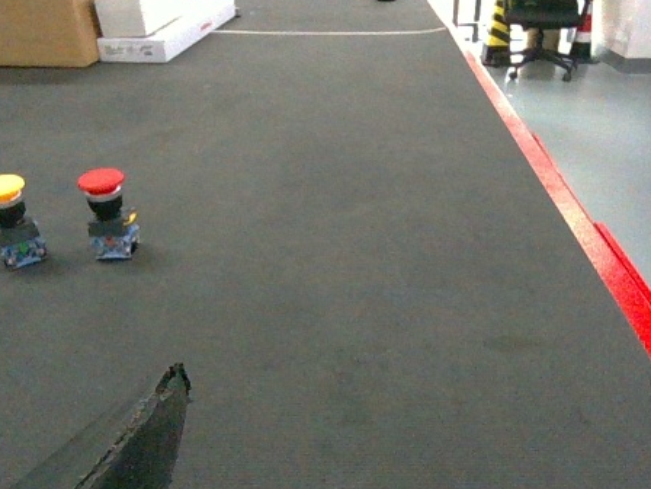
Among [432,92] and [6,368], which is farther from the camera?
[432,92]

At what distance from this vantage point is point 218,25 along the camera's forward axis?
4.900ft

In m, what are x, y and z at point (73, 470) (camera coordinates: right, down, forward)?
(-0.031, 0.028, 0.075)

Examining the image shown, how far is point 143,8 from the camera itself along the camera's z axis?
116.3cm

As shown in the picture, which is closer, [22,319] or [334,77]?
[22,319]

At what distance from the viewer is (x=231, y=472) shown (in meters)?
0.342

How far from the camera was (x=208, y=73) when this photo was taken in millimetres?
1121

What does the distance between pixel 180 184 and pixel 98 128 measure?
25.7 cm

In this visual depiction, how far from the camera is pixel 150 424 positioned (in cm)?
8.6

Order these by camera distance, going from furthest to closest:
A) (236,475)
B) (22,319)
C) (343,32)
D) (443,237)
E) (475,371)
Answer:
(343,32)
(443,237)
(22,319)
(475,371)
(236,475)

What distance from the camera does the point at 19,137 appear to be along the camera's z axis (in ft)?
2.769

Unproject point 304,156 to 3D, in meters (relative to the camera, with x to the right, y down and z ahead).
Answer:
(-0.027, -0.114, 0.766)

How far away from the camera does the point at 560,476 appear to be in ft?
1.082

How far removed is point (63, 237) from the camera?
58.2cm

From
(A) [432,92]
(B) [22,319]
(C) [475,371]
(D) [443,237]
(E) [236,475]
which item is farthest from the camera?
(A) [432,92]

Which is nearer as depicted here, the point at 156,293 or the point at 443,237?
the point at 156,293

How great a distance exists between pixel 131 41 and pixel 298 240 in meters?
0.800

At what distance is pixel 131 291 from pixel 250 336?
12.3 centimetres

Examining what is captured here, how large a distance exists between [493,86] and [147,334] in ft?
2.626

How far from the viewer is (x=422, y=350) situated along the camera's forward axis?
42.6 cm

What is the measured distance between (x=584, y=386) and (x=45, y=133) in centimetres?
78.2

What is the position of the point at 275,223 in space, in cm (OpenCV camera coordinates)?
(-5.1, -2.1, 60.4)

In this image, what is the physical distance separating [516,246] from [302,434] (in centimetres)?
30.1
